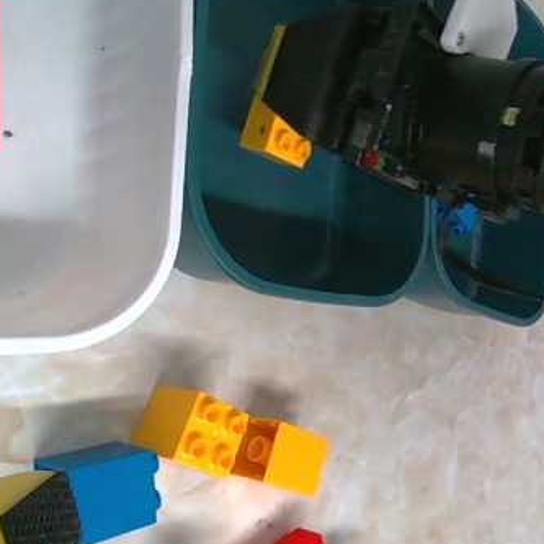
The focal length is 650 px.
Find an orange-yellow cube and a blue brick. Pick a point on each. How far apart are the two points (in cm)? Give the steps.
Orange-yellow cube: at (278, 454), depth ≈ 32.7 cm
Blue brick: at (111, 476), depth ≈ 26.0 cm
Gap in the image plane ≈ 6.2 cm
Depth gap = 32.7 − 26.0 = 6.7 cm
Distance = √(gap in the image plane² + depth gap²) = √(6.2² + 6.7²) = 9.1 cm
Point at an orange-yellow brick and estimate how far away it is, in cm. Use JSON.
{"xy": [187, 427], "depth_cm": 28.0}
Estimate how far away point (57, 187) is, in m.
0.28
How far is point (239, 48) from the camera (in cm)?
36.0
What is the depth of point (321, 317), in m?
0.40
